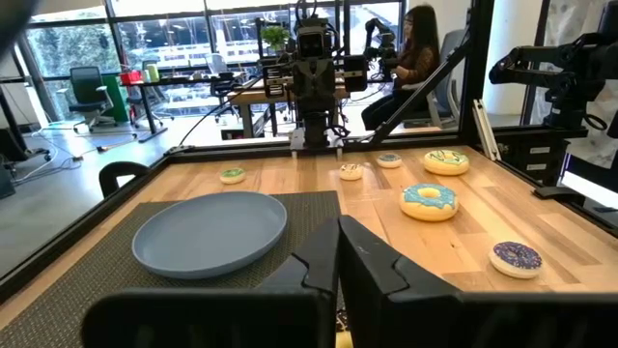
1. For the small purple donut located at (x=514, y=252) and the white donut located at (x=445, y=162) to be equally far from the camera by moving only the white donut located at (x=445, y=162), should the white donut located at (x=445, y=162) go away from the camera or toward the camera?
toward the camera
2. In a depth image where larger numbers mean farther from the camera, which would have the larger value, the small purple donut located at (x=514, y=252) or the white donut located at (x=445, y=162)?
the white donut
